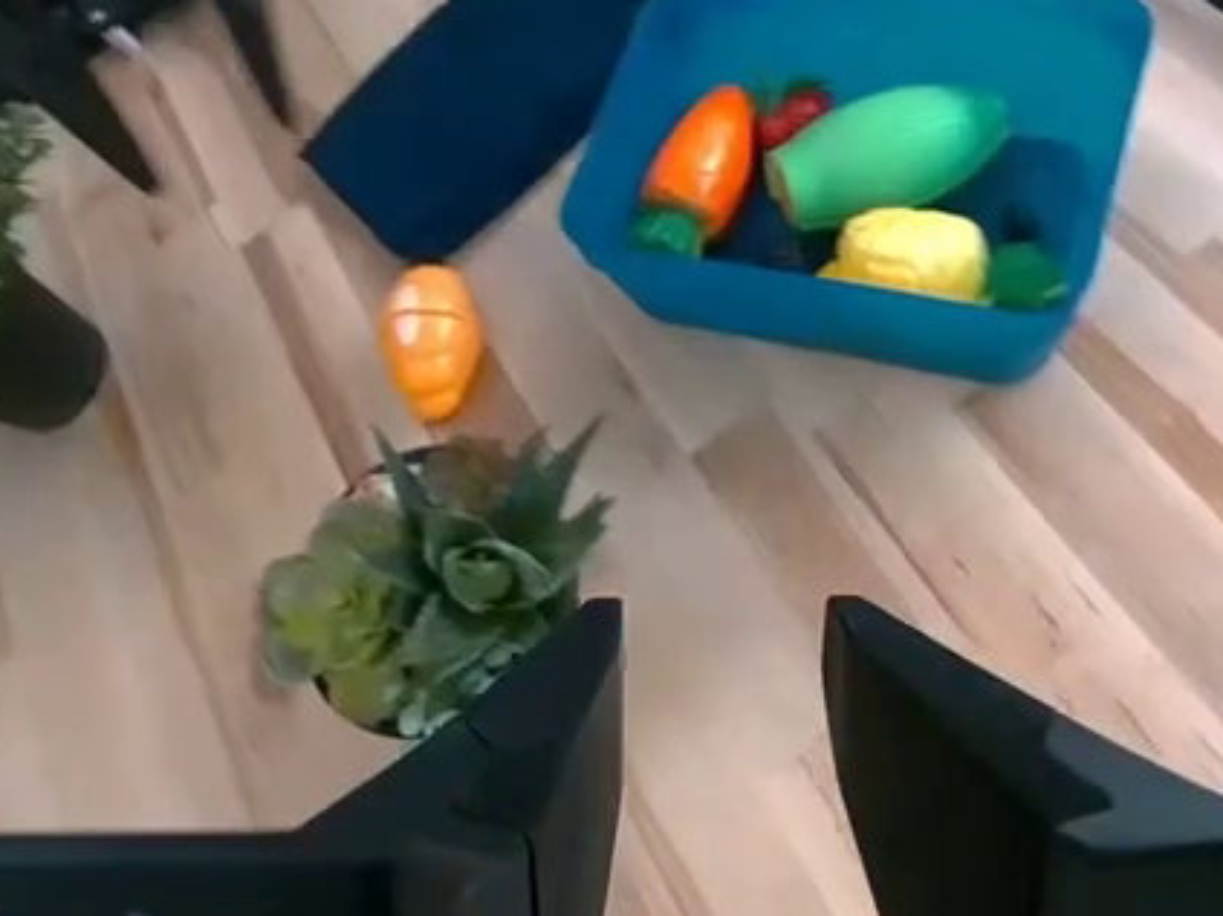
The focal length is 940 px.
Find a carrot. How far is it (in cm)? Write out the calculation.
Pixel: (689, 195)
Edge pixels: (660, 149), (742, 191)
Apparent size = √((742 - 660)² + (191 - 149)²) = 92 px
Physical size ≈ 3.8 cm
Depth = focal length · physical size / apparent size = 940 · 3.8 / 92 = 38.8 cm
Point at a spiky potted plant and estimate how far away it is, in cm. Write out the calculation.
Pixel: (426, 588)
Edge pixels: (329, 699), (543, 441)
Apparent size = √((543 - 329)² + (699 - 441)²) = 335 px
Physical size ≈ 11.0 cm
Depth = focal length · physical size / apparent size = 940 · 11.0 / 335 = 30.9 cm
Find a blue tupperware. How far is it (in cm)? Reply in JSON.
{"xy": [1027, 41], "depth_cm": 33.7}
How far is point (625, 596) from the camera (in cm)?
36.2
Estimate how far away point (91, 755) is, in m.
0.409
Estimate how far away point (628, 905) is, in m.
0.322
